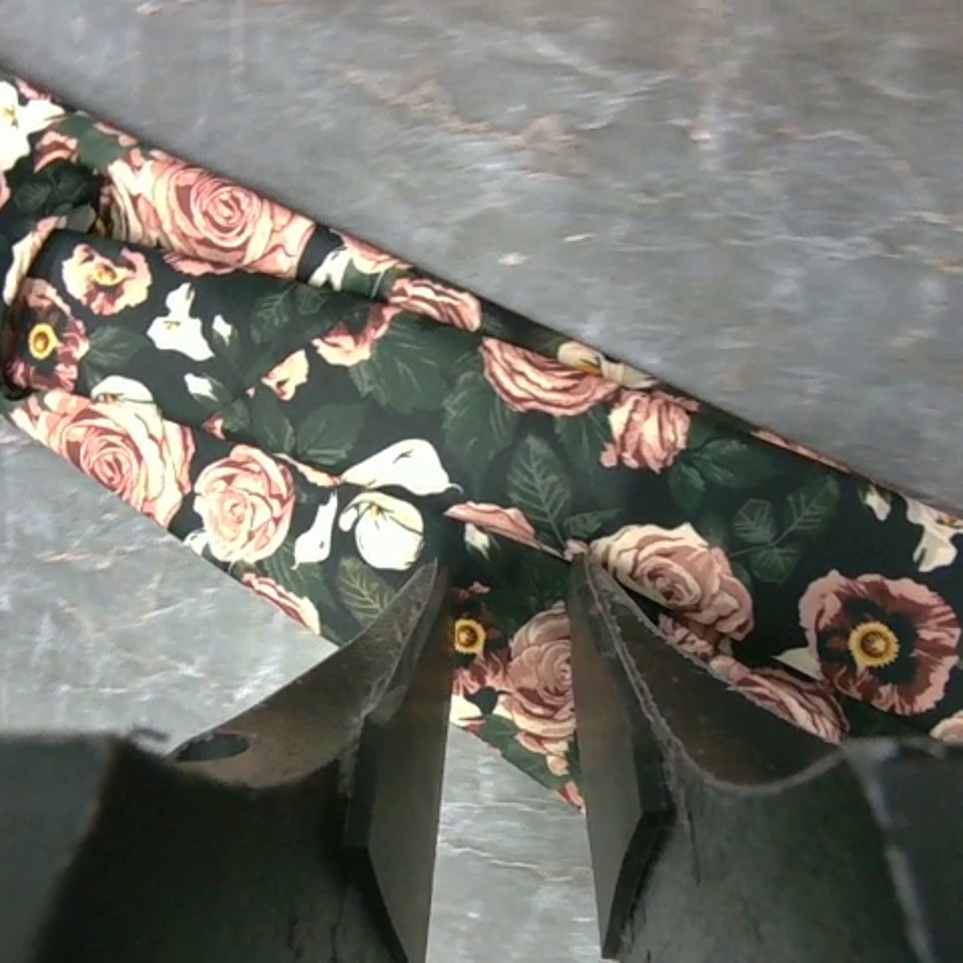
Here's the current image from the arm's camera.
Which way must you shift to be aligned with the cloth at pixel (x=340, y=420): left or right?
Left, as far as I can tell.
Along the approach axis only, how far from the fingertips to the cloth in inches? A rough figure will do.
Close to 1 inch.
